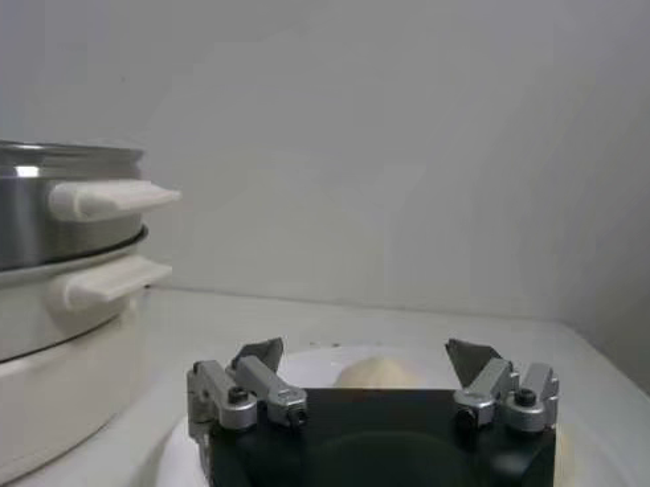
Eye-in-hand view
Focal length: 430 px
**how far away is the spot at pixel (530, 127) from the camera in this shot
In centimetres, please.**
59.7

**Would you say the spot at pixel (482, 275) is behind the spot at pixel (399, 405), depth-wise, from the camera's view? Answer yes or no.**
Yes

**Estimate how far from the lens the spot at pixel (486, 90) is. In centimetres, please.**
59.5

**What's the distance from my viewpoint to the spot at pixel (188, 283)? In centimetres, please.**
71.2

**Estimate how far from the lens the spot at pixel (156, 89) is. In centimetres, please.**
66.8

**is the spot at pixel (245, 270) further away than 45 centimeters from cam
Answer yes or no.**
Yes

